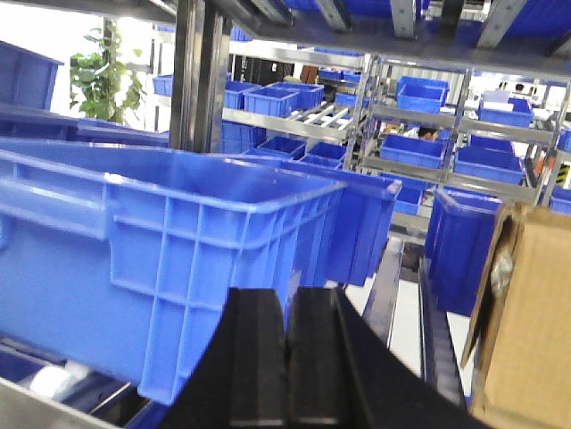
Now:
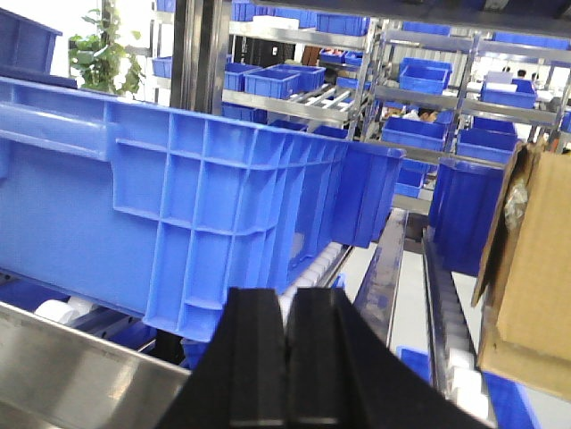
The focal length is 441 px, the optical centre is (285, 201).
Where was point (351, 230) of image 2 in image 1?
[346, 267]
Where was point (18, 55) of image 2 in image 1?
[19, 89]
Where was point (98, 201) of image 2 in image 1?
[96, 273]
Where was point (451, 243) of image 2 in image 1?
[446, 283]
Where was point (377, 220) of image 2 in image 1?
[372, 258]
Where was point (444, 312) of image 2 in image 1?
[437, 361]
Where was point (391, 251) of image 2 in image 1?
[385, 293]
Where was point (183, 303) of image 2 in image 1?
[177, 375]
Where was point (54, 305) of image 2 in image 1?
[51, 373]
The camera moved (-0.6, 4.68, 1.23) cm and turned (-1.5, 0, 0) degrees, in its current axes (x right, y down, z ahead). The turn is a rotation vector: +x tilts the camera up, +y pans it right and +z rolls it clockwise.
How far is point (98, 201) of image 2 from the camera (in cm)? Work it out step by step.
Match in image 1: (96, 273)
Lens distortion: small
Without the rotation = (96, 273) rotated by (1.5, 0, 0) degrees = (97, 261)
Shift in y = 261 - 201 = 60 px
Pixels from centre = 261 - 201 = 60 px
Depth = (focal length × move down - pixels from centre × move ahead) / shift = (441 × 4.68 - 60 × 1.23) / 60 = (2063.88 - 73.8) / 60 = 1990.08 / 60 = 33.2 cm
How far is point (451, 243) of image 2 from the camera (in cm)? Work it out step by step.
Match in image 1: (446, 283)
Lens distortion: small
Without the rotation = (446, 283) rotated by (1.5, 0, 0) degrees = (445, 271)
Shift in y = 271 - 243 = 28 px
Pixels from centre = 271 - 201 = 70 px
Depth = (focal length × move down - pixels from centre × move ahead) / shift = (441 × 4.68 - 70 × 1.23) / 28 = (2063.88 - 86.1) / 28 = 1977.78 / 28 = 70.6 cm
